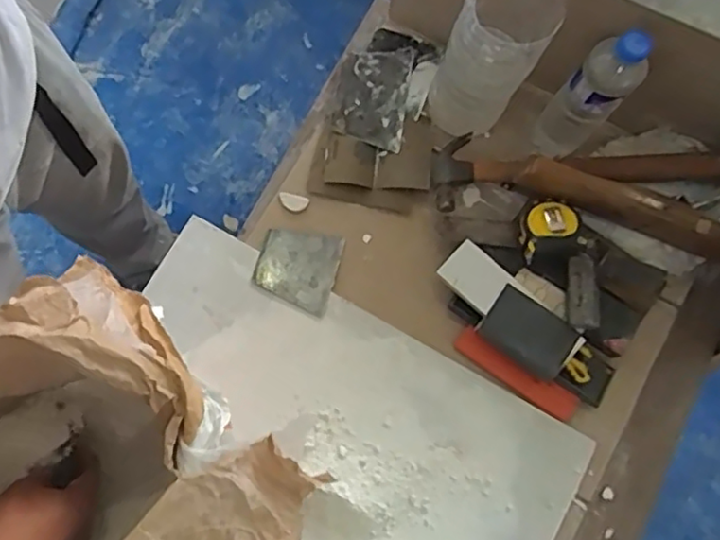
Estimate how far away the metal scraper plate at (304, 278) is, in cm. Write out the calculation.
Opposite edges: (335, 236), (308, 313)
Physical size ≈ 10.3 cm
Size in the image = √((335 - 308)² + (313 - 236)²) = 82 px
Focal length ≈ 630 px
Distance = focal length · physical size / size in the image = 630 · 10.3 / 82 = 79.1 cm
